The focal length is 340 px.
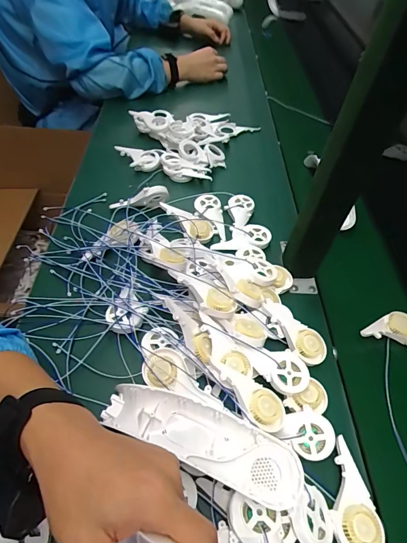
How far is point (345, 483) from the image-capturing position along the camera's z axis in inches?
12.65

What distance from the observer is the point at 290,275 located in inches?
19.10

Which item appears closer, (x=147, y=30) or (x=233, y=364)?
(x=233, y=364)

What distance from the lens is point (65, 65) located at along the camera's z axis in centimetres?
69.4

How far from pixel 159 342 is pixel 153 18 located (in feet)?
3.418

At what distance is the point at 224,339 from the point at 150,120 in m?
0.501

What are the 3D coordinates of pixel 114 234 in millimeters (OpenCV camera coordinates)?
(-127, -53, 488)

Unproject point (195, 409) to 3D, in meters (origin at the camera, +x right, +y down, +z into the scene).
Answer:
(-0.008, 0.129, 0.319)

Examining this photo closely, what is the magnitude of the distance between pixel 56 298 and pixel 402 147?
774 millimetres

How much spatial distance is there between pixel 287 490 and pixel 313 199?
306mm

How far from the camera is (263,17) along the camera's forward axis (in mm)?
1446

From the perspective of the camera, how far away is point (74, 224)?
502 millimetres

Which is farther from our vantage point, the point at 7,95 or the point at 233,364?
the point at 7,95

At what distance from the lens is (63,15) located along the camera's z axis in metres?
0.661

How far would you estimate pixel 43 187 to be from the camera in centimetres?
93.0

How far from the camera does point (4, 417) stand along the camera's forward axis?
0.243 metres

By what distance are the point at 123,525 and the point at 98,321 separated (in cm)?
24.9

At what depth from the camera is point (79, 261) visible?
0.455 meters

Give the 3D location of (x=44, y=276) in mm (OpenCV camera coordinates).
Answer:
(-212, 7, 456)

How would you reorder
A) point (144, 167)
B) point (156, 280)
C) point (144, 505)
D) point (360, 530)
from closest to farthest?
point (144, 505) < point (360, 530) < point (156, 280) < point (144, 167)

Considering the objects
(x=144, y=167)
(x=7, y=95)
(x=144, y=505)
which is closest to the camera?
(x=144, y=505)

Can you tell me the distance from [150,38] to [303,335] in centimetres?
102.2

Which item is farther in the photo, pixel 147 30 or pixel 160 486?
pixel 147 30
